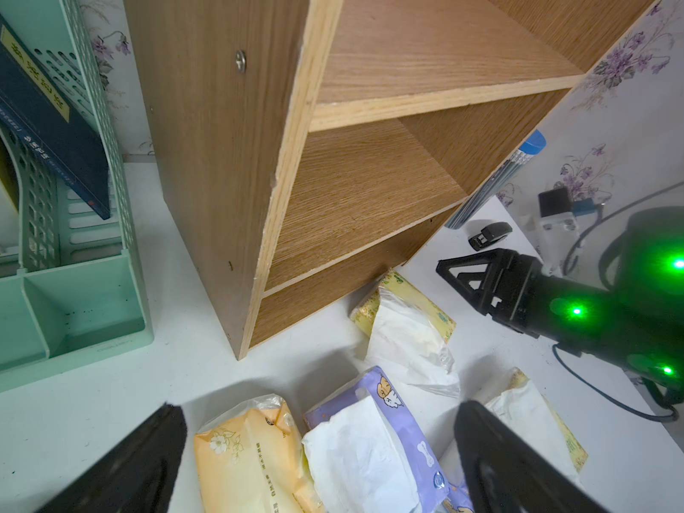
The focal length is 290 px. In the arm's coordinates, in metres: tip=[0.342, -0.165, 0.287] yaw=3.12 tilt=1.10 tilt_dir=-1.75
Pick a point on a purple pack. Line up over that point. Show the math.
Purple pack: at (431, 483)
Where the gripper would land: (251, 450)
Error right in the picture ≈ 0.189 m
Error up in the picture ≈ -0.026 m
Picture right, in the arm's axes = (cos(yaw), sin(yaw)) = (cos(3.12), sin(3.12)) = (-1.000, 0.022)
Picture up, in the arm's axes = (-sin(yaw), cos(yaw)) = (-0.022, -1.000)
Move = error right · picture right + error up · picture up = 0.189 · (-1.000, 0.022) + (-0.026) · (-0.022, -1.000) = (-0.188, 0.030) m
Goal = tip + move = (0.342, -0.165) + (-0.188, 0.030) = (0.154, -0.135) m
Length of the move = √((-0.188)² + 0.030²) = 0.190 m
Already lined up (within 0.02 m)? 0.190 ≥ 0.02, so no
